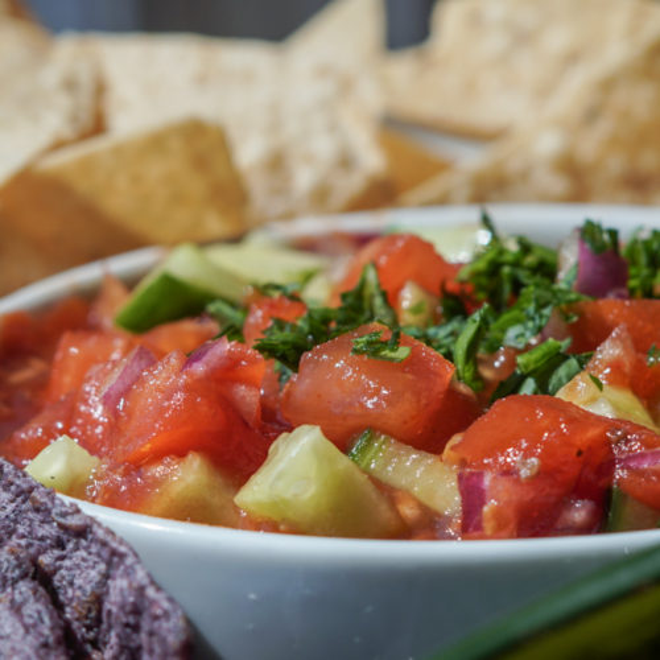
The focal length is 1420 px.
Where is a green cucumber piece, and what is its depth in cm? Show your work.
Pixel: (317, 490)
Endpoints: (259, 469), (400, 522)
Apparent size = sqrt((400 - 259)^2 + (522 - 469)^2) = 151 px
Physical size ≈ 1.3 cm
Distance = focal length * physical size / apparent size = 1420 * 1.3 / 151 = 12.2 cm
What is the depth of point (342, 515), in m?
0.122
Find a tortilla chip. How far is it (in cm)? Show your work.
Pixel: (255, 114)
Endpoints: (65, 40), (384, 169)
Apparent size = sqrt((384 - 65)^2 + (169 - 40)^2) = 344 px
Physical size ≈ 6.0 cm
Distance = focal length * physical size / apparent size = 1420 * 6.0 / 344 = 24.8 cm
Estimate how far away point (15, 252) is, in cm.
20.0
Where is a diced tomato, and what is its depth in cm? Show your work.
Pixel: (372, 392)
Endpoints: (287, 384), (462, 413)
Apparent size = sqrt((462 - 287)^2 + (413 - 384)^2) = 177 px
Physical size ≈ 1.6 cm
Distance = focal length * physical size / apparent size = 1420 * 1.6 / 177 = 12.8 cm
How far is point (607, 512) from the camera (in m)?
0.122
